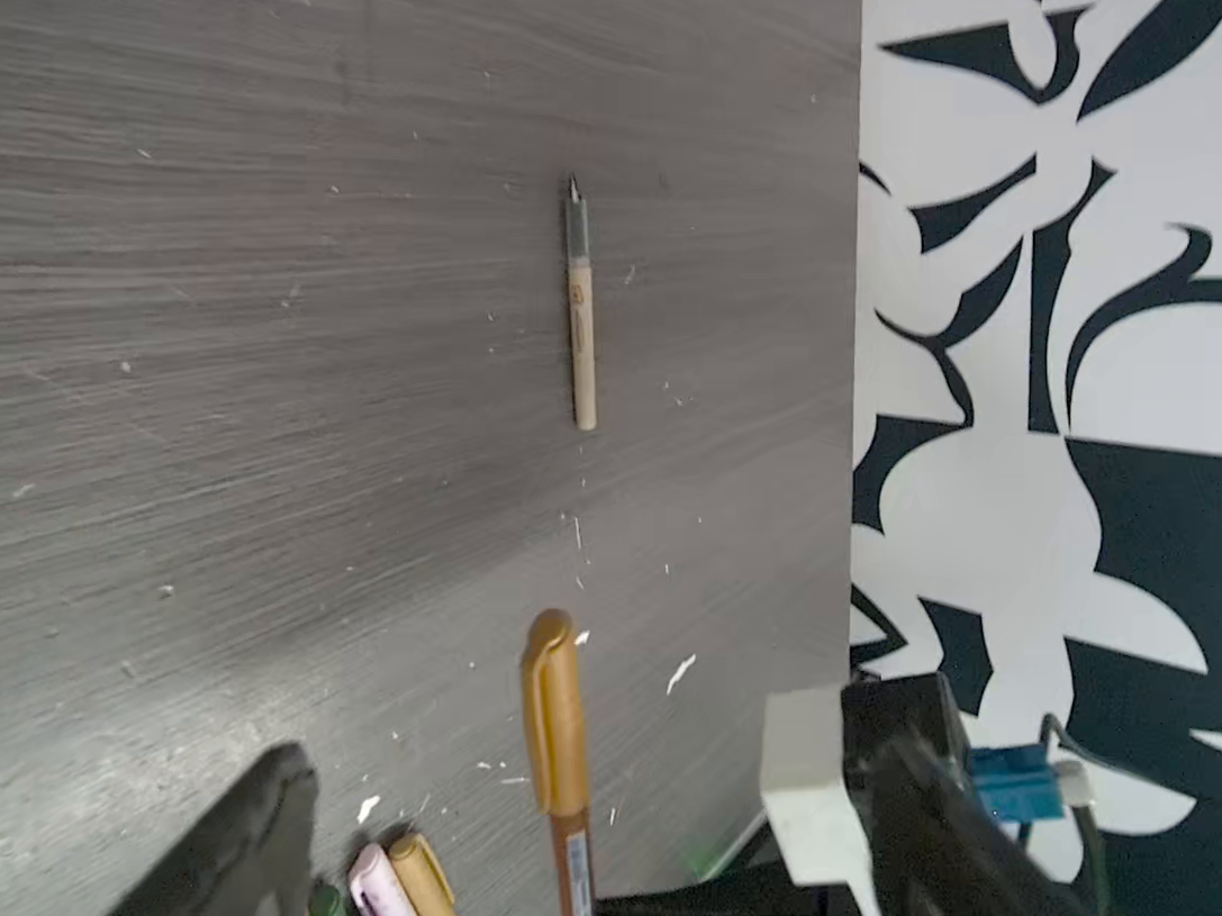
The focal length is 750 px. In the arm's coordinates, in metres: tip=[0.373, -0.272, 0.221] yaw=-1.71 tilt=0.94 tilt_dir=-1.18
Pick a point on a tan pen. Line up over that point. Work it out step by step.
Tan pen: pixel (576, 207)
Going straight down, the gripper lands at: (60, 524)
Offset right in the picture ~ 0.225 m
Offset up in the picture ~ 0.112 m
Picture right, in the arm's axes = (cos(yaw), sin(yaw)) = (cos(-1.71), sin(-1.71)) = (-0.139, -0.990)
Picture up, in the arm's axes = (-sin(yaw), cos(yaw)) = (0.990, -0.139)
Move = offset right * picture right + offset up * picture up = 0.225 * (-0.139, -0.990) + 0.112 * (0.990, -0.139) = (0.080, -0.238) m
New position = tip + move = (0.373, -0.272) + (0.080, -0.238) = (0.453, -0.510) m
Distance to move = sqrt(0.080**2 + (-0.238)**2) = 0.251 m
Lined up before the move (within 0.02 m)? 0.251 >= 0.02, so no
